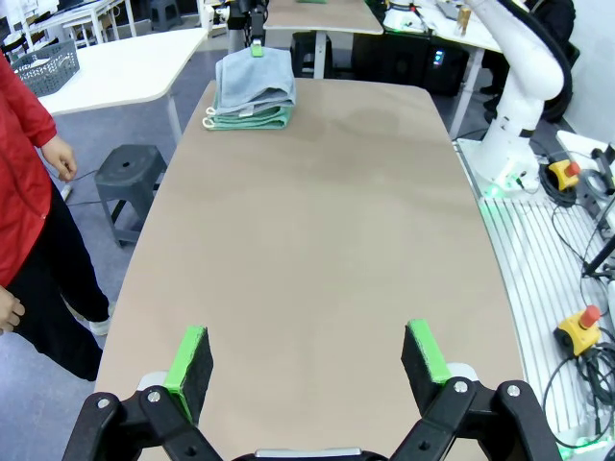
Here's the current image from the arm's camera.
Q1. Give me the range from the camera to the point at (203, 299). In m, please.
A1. 0.476

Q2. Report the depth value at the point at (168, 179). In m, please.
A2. 0.630

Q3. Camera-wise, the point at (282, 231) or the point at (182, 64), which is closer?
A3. point at (282, 231)

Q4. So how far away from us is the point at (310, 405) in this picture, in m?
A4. 0.390

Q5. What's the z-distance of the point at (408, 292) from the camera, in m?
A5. 0.492

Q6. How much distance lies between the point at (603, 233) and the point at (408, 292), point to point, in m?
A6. 0.775

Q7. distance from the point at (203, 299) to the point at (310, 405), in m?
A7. 0.210

